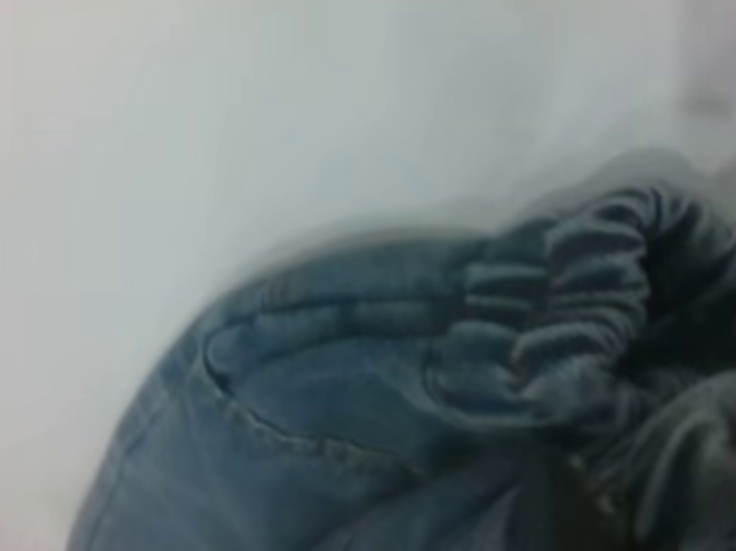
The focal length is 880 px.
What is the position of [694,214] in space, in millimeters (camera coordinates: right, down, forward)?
(50, -9, 137)

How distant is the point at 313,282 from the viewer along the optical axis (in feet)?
0.629

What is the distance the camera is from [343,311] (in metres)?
0.190

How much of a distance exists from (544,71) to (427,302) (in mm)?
57

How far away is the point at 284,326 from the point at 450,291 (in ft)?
0.160

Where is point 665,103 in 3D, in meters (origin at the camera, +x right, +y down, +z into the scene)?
(0.042, -0.024, 0.127)

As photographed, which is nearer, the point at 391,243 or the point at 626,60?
the point at 626,60

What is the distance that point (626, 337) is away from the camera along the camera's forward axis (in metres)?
0.151

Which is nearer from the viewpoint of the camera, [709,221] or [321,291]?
[709,221]

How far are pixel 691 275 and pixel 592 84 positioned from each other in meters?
0.035

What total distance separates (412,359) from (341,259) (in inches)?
1.01

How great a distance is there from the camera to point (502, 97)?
141mm

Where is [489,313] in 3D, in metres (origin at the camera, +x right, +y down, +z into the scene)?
(0.023, 0.007, 0.166)

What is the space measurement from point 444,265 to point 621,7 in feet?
0.200

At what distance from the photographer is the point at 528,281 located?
158 millimetres

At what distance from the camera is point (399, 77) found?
0.492 feet

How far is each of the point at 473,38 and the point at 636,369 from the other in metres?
0.062

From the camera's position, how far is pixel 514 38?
13.5 centimetres

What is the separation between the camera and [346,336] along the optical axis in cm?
19.3

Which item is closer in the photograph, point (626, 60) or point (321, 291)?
point (626, 60)

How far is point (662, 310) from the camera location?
148mm
